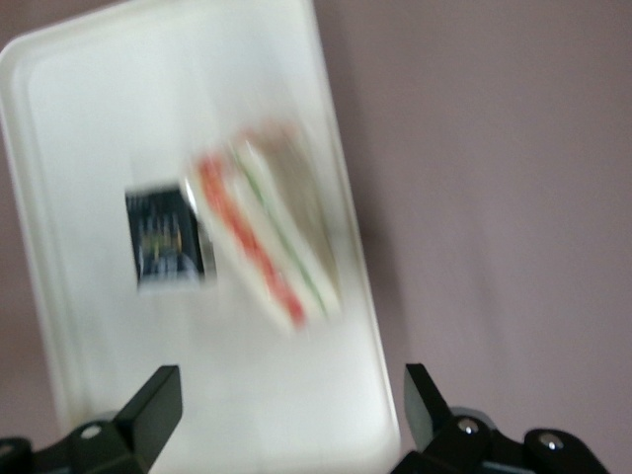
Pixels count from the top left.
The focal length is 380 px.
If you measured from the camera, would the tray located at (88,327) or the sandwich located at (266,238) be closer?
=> sandwich
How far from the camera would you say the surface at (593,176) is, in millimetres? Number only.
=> 256
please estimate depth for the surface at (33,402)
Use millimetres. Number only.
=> 328
